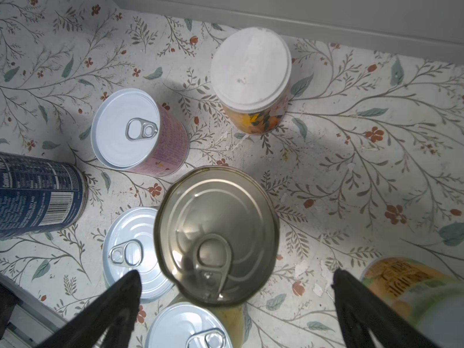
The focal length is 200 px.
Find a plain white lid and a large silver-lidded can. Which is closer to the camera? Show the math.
Plain white lid: pixel (251, 62), depth: about 15.5 cm
Large silver-lidded can: pixel (216, 227), depth: about 11.2 cm
Depths: 11.2 < 15.5
Closer to the camera: large silver-lidded can
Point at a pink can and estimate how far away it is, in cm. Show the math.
Pixel: (139, 137)
Endpoints: (134, 171), (147, 93)
Size in pixels = sqrt((147 - 134)^2 + (171 - 93)^2) = 79 px
Physical size: about 7.0 cm
Depth = focal length * physical size / size in pixels = 200 * 7.0 / 79 = 17.7 cm
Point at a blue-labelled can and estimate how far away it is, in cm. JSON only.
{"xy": [26, 193], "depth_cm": 19.3}
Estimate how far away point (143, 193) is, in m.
0.241
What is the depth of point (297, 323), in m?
0.192
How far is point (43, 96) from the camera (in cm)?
29.2
